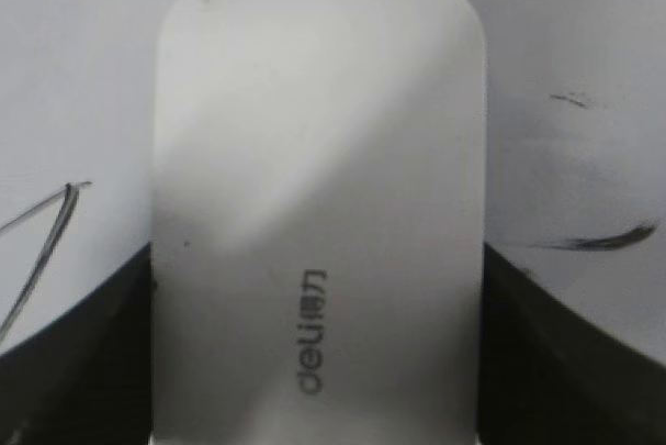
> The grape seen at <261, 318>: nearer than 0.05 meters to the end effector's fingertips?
I don't see the grape anywhere in the frame.
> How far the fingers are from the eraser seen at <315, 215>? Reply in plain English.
Roughly 0.029 meters.
